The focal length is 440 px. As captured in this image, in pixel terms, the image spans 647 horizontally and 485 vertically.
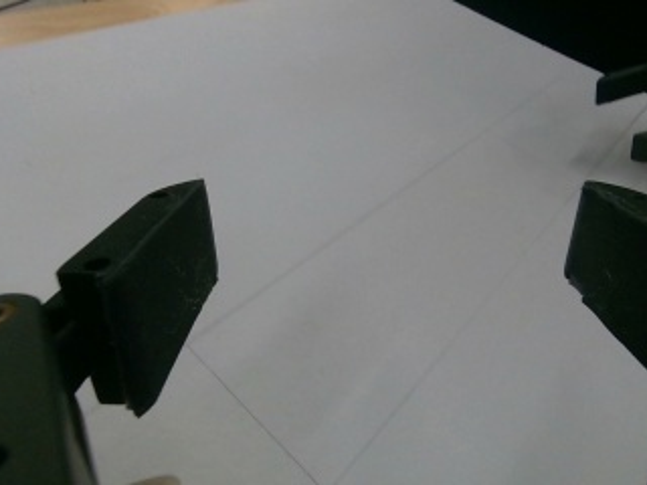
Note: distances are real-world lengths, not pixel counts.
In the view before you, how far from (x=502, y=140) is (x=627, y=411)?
0.786 ft

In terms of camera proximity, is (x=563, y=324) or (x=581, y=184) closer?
(x=563, y=324)

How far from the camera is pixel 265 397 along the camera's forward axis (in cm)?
20.1

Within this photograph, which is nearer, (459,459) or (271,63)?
(459,459)

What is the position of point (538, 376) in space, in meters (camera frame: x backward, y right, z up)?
(-0.225, 0.116, -0.072)

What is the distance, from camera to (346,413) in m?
0.20

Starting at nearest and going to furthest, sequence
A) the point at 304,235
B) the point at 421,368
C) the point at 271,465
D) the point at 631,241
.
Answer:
the point at 631,241 → the point at 271,465 → the point at 421,368 → the point at 304,235

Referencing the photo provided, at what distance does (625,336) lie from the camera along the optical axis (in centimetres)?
7.8

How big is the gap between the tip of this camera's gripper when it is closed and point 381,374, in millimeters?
130

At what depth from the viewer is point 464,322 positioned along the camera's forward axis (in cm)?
24.3

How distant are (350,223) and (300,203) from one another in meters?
0.04

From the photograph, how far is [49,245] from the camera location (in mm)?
244

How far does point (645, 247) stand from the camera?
7.3 centimetres

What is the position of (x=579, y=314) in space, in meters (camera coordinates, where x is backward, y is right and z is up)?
(-0.258, 0.159, -0.045)

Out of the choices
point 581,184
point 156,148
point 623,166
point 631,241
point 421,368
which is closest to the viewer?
point 631,241

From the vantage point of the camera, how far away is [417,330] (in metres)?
0.23

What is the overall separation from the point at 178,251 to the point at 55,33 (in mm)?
451

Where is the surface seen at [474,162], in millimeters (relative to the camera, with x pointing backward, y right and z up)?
(-347, 123, 65)

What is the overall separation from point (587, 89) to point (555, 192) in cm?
21.6

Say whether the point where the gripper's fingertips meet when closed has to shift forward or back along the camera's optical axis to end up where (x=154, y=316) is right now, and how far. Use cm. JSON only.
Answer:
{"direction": "back", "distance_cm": 2.9}

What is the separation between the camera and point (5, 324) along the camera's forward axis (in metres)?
0.07

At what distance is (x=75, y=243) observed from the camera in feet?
0.81

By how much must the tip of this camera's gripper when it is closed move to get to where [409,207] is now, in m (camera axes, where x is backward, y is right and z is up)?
(-0.194, 0.045, 0.020)

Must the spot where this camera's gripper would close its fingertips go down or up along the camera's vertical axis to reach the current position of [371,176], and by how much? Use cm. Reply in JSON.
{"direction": "up", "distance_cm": 4.3}

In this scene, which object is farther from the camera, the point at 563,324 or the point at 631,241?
the point at 563,324

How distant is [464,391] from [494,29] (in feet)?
1.64

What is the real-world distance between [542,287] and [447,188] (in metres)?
0.10
